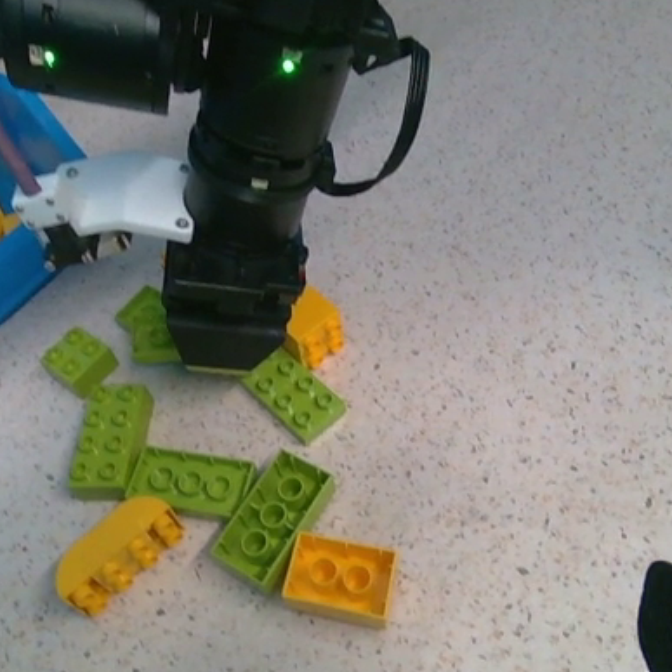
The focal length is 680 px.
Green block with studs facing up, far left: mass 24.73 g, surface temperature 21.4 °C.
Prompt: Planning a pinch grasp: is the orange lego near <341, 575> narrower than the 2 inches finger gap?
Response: Yep

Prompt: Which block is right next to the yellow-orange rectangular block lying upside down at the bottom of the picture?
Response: A green block lying upside down is right next to it.

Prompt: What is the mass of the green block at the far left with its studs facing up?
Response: The mass of that green block is 24.73 g.

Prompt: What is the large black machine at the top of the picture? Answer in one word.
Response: Robot

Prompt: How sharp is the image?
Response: Slightly soft and grainy

